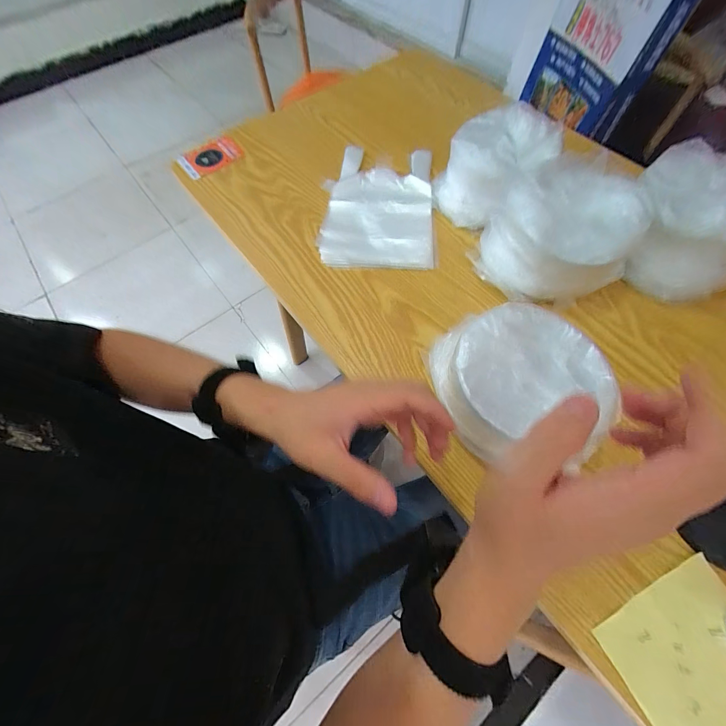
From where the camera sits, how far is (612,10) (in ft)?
2.45

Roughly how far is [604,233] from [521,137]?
206 mm

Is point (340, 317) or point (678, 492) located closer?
point (678, 492)

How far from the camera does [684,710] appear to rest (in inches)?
10.12

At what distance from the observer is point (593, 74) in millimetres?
820

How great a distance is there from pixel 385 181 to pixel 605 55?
76.4 centimetres

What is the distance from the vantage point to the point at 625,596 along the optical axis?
0.29 meters

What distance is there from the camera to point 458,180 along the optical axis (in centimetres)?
45.4

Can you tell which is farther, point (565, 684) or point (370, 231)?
point (565, 684)

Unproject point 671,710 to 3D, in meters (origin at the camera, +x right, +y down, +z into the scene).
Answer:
(0.251, 0.282, 0.258)

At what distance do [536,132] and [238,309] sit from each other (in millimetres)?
1308

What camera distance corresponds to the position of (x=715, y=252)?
0.36 m

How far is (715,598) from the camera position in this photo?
0.28m

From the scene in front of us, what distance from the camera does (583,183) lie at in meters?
0.39

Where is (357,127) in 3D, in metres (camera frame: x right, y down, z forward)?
(-0.013, -0.544, 0.734)

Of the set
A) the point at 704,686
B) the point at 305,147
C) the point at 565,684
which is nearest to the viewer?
the point at 704,686

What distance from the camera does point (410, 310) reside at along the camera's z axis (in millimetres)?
430

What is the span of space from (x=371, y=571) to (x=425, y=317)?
1.199 feet

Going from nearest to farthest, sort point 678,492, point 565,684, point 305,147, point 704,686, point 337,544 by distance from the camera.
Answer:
point 678,492
point 704,686
point 337,544
point 305,147
point 565,684

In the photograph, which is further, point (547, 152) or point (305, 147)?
point (305, 147)

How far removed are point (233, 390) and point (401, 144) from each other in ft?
2.35

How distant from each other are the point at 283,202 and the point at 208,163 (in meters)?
0.19

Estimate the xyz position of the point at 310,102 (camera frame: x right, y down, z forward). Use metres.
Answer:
(-0.112, -0.554, 0.674)
